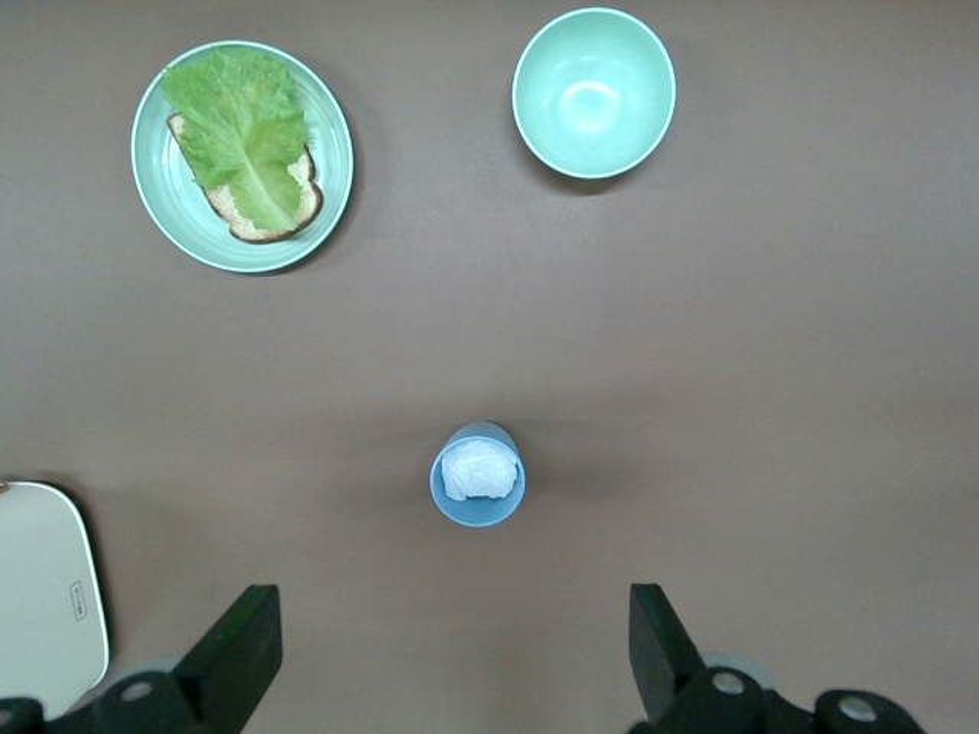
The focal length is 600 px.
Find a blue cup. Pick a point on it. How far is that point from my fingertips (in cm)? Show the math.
Where the fingertips would meet: pixel (457, 597), depth ≈ 16.4 cm
Blue cup: pixel (478, 511), depth ≈ 52.2 cm
Ahead = object depth − fingertip depth = 52.2 − 16.4 = 35.8 cm
Right of the fingertips ≈ -0.4 cm
Down from the fingertips ≈ 5.9 cm
Distance = √(ahead² + right² + down²) = √(35.8² + (-0.4)² + 5.9²) = 36.3 cm
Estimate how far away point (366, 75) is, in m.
0.54
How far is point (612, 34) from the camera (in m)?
0.50
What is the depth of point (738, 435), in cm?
58.8
